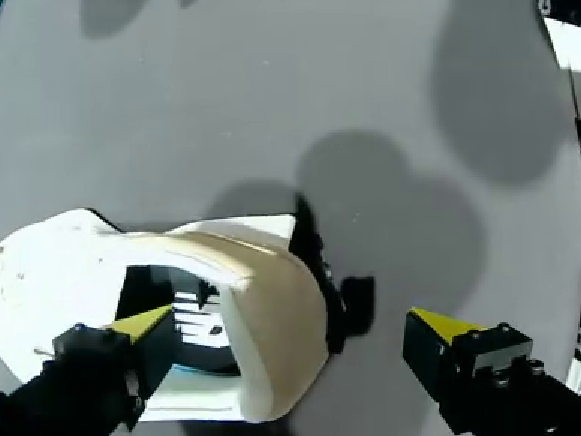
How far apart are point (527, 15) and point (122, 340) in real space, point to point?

35.0 cm.

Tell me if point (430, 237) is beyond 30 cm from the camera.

No.

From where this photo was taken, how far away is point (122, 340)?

7.3 cm.

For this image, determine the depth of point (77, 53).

20.4 cm.

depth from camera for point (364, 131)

19.4 cm.

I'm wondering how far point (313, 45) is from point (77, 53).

20.7 cm.

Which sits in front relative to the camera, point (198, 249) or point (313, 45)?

Point (198, 249).

